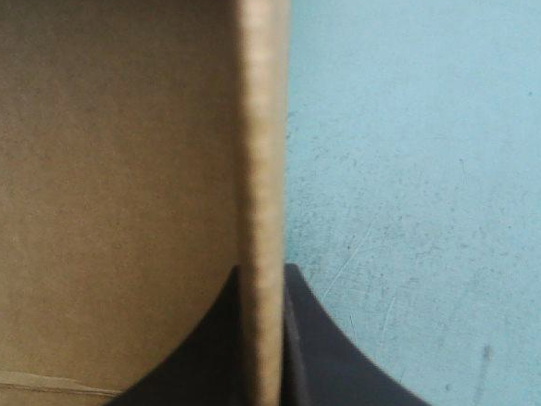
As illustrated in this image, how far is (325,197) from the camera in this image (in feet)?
1.216

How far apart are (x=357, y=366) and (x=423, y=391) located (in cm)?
28.9

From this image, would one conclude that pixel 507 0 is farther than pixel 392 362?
Yes

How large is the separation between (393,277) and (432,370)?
67mm

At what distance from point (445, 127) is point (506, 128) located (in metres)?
0.049

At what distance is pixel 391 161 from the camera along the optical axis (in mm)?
378

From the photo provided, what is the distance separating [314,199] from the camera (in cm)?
37.0

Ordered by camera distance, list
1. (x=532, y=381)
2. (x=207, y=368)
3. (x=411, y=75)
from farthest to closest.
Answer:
(x=411, y=75) → (x=532, y=381) → (x=207, y=368)

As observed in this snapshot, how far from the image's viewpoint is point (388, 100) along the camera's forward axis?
0.394 meters

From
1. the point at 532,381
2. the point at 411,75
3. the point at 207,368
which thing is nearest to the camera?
the point at 207,368

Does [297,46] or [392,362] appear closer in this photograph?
[392,362]

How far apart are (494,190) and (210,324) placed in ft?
1.118

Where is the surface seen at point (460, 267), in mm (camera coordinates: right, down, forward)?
(143, 48, 354)

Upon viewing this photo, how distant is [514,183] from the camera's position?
0.371 meters

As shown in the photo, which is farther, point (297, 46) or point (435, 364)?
point (297, 46)

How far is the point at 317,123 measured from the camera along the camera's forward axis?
0.389 m

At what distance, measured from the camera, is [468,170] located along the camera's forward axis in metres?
0.375

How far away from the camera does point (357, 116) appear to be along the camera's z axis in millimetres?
391

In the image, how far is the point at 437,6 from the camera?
41.9cm

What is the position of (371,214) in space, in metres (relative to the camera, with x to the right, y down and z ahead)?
(0.080, 0.009, 0.366)

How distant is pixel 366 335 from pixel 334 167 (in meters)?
0.131

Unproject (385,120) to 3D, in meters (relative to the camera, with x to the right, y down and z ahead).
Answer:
(0.098, -0.071, 0.389)

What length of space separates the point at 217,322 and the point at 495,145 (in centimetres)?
35.6
